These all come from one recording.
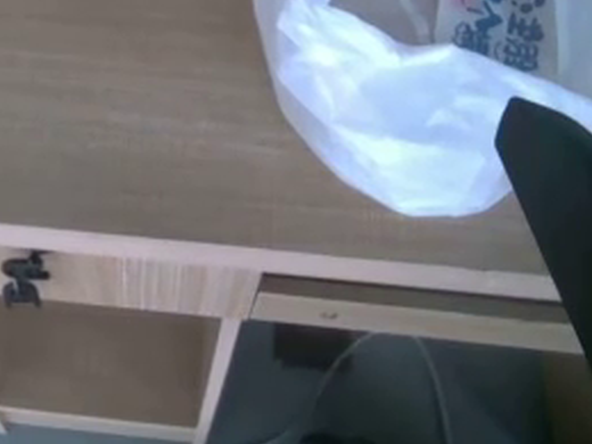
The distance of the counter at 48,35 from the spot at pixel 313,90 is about 8.3 in.
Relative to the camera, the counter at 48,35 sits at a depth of 19.1 in.
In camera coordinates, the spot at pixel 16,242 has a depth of 16.7 in.
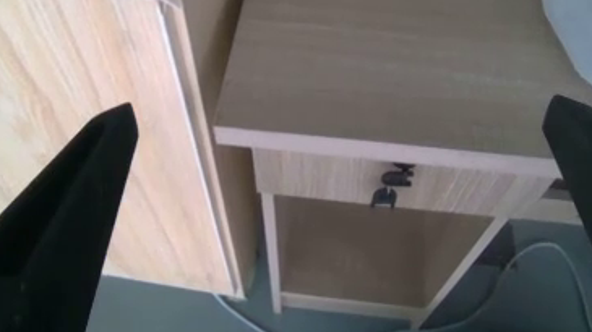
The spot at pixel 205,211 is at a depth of 28.0 in.
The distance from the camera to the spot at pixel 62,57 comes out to 18.7 in.
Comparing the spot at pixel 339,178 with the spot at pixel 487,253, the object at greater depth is the spot at pixel 487,253.
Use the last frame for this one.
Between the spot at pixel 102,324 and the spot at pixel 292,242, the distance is 16.4 in.
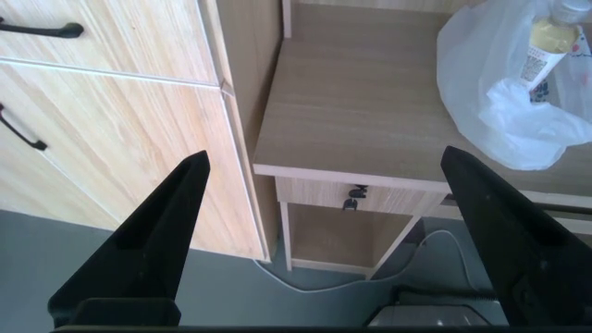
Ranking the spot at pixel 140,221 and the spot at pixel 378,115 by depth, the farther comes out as the spot at pixel 378,115.
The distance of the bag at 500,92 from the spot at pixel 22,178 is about 41.9 in.
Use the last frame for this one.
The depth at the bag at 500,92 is 14.6 in.
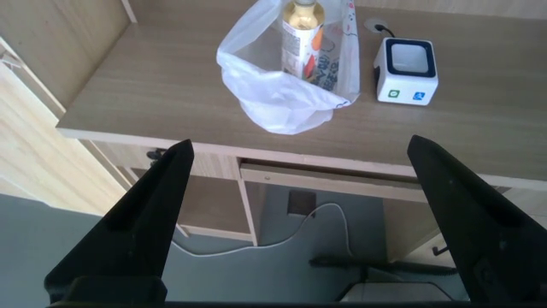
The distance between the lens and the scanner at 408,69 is 19.6 in.
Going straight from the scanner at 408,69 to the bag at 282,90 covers 9.7 in.
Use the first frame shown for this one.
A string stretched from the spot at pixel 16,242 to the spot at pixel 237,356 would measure 29.3 in.
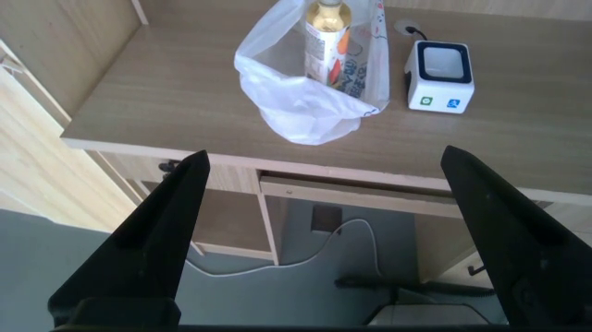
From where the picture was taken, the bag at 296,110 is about 16.5 in away.
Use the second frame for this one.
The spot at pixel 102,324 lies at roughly 42.4 in from the camera.
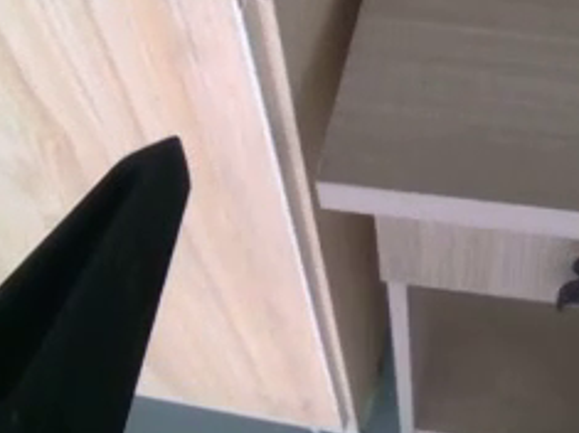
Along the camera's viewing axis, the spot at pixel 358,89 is 19.4 in out.
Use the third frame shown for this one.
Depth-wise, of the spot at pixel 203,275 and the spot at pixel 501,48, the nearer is the spot at pixel 501,48.
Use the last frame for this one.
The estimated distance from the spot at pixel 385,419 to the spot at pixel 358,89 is 28.0 in.
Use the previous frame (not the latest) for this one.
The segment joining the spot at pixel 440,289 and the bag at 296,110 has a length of 36.1 in.
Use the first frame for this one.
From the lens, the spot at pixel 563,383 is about 45.7 in away.
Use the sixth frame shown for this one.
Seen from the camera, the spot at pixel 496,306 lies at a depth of 40.6 in.
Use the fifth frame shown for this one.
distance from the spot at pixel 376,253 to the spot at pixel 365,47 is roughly 30.0 in
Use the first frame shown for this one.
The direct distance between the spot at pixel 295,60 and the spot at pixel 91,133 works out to 5.8 in.
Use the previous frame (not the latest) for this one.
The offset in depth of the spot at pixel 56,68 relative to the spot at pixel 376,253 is -23.6 in.
